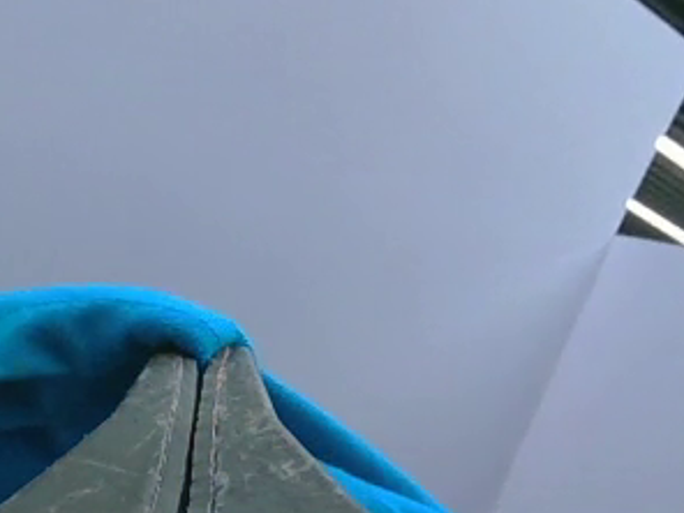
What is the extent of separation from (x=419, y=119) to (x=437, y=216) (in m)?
0.125

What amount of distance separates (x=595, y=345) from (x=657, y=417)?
0.141m

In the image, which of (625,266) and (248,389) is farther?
(625,266)

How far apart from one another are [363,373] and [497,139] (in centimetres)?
33.5

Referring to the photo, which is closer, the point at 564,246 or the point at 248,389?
the point at 248,389

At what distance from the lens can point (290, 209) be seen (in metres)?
1.044

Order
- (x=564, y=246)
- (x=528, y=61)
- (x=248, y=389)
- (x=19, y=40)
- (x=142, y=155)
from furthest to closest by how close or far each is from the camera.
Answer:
(x=564, y=246)
(x=528, y=61)
(x=142, y=155)
(x=19, y=40)
(x=248, y=389)

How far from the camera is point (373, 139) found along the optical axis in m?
1.073

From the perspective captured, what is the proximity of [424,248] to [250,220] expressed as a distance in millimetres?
236

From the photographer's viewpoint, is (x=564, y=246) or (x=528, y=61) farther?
(x=564, y=246)

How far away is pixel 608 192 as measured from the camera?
1.251 metres

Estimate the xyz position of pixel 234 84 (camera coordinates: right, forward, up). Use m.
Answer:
(-0.119, 0.981, 0.188)

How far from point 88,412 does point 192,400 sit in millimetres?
45

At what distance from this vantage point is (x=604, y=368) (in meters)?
1.247

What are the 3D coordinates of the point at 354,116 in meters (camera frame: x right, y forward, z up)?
(0.012, 1.054, 0.161)

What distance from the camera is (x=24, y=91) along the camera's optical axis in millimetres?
882

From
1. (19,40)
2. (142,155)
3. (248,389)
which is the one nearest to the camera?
(248,389)

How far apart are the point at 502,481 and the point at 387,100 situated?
573 mm

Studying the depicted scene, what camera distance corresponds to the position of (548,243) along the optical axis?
1.227 metres

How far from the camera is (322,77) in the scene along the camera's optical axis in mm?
1025

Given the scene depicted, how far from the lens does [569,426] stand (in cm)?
126.0

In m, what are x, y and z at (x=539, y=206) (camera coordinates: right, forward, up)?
(0.252, 1.204, 0.064)

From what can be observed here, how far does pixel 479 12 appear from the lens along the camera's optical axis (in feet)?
3.583
